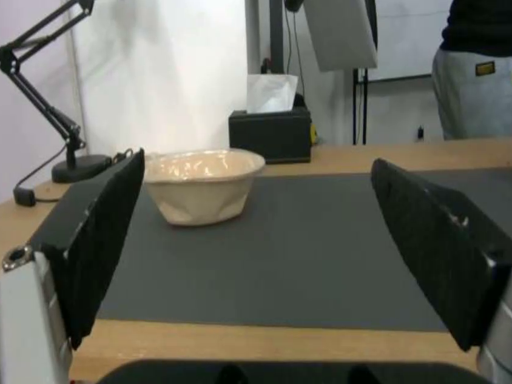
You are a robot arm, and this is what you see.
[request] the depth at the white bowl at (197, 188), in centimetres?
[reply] approx. 42.6 cm
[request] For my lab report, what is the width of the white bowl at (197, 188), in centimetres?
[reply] approx. 15.8 cm
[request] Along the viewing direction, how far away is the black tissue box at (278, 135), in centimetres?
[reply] approx. 71.5 cm
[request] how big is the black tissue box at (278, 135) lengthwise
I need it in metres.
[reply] approx. 0.195 m
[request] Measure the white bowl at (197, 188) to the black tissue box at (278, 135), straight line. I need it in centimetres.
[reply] approx. 34.0 cm
